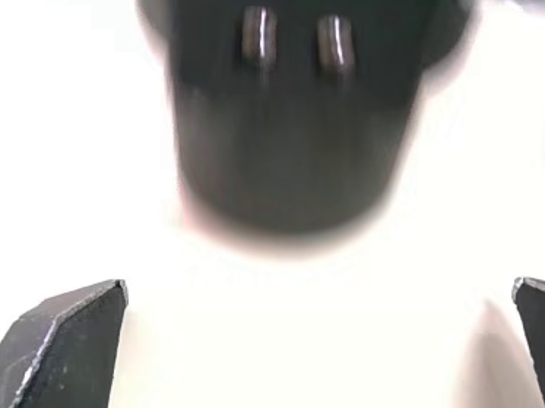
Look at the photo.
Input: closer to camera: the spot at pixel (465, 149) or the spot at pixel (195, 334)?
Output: The spot at pixel (195, 334).
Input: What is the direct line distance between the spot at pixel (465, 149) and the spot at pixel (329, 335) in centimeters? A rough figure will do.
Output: 6cm.
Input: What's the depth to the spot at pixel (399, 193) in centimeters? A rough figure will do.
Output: 12cm.
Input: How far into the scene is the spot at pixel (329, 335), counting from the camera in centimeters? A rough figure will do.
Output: 10cm.
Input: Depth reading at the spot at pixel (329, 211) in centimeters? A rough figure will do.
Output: 11cm.
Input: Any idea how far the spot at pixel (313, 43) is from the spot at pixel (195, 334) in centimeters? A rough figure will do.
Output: 5cm.
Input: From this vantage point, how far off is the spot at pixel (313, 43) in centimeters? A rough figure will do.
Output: 8cm.
